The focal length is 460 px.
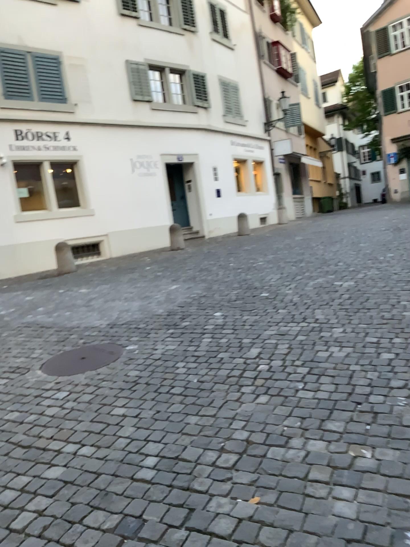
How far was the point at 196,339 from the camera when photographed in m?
4.24

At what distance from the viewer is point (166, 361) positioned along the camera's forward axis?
3.81 metres

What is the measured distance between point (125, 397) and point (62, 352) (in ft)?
4.77

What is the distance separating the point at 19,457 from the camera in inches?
104

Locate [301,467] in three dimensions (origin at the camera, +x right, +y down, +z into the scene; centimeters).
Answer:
(45, 93, 213)

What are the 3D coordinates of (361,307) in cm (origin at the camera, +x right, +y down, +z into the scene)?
(148, 38, 432)

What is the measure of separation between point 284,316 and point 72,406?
2.20 meters

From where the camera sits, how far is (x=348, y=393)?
276 cm

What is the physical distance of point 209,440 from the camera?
2.50 m

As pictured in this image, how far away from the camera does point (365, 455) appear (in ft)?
7.05

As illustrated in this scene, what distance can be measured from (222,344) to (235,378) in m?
0.77

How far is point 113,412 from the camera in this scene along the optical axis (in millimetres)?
2992

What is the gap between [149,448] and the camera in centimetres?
251

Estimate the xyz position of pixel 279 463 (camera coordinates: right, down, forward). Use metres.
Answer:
(0.36, 0.94, 2.19)

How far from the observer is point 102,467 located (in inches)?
94.3

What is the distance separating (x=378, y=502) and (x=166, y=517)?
87 cm

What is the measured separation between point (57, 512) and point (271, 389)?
1469 mm
